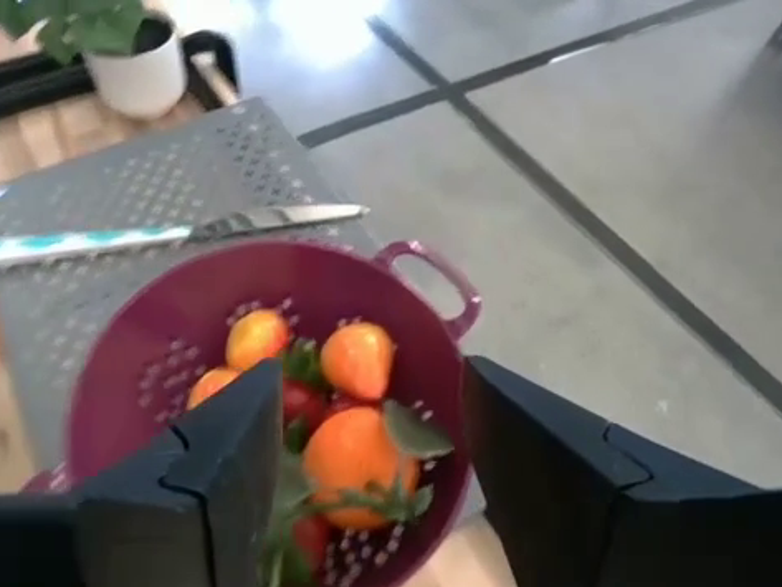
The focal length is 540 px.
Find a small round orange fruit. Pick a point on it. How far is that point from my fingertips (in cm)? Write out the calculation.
Where the fingertips would meet: pixel (383, 387), depth ~ 10.9 cm
Small round orange fruit: pixel (260, 333), depth ~ 24.0 cm
Ahead = object depth - fingertip depth = 24.0 - 10.9 = 13.1 cm
Right of the fingertips ~ -4.2 cm
Down from the fingertips ~ -0.1 cm
Distance = sqrt(ahead**2 + right**2 + down**2) = sqrt(13.1**2 + (-4.2)**2 + (-0.1)**2) = 13.8 cm
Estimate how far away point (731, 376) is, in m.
1.384
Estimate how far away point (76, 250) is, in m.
0.313
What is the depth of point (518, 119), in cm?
192.9
